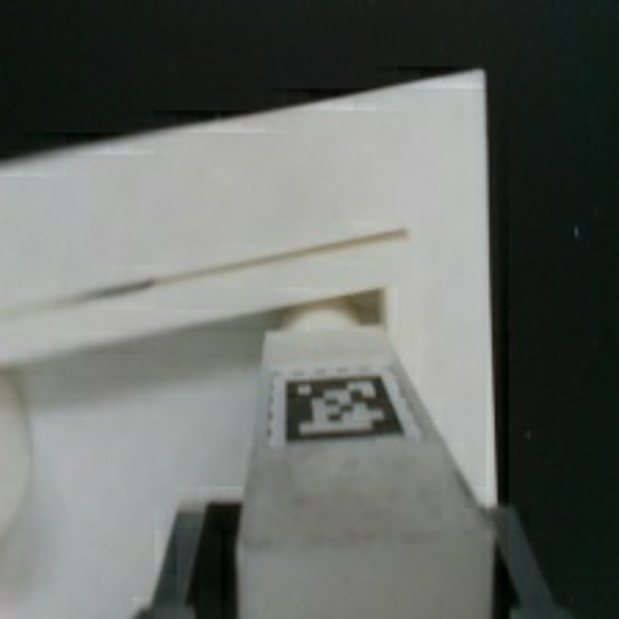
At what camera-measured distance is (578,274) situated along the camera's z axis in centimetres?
14.5

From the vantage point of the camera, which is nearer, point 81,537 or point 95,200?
point 95,200

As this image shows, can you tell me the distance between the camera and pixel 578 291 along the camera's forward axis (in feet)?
0.479

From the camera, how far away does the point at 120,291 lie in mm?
118

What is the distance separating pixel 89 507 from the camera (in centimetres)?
15.1

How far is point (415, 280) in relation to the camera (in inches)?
4.57

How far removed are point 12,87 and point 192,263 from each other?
0.073 meters

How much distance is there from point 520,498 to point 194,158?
0.126 metres

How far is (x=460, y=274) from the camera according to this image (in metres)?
0.116

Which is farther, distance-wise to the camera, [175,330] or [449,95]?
[175,330]

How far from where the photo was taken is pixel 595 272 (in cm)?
14.5

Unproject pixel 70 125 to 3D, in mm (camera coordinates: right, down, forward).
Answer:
(-77, -32, 138)

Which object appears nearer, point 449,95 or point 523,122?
point 449,95

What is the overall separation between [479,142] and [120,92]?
0.351 ft

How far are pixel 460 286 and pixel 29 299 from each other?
4.55 inches

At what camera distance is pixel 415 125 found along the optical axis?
0.112 m

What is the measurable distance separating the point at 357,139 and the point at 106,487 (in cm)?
10.8

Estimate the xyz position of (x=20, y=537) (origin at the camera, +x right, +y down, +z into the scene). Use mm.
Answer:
(-102, 46, 152)

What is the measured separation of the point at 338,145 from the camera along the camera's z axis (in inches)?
4.42

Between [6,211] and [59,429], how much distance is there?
1.97 inches

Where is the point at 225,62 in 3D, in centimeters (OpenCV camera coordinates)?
(-2.8, -4.3, 13.7)
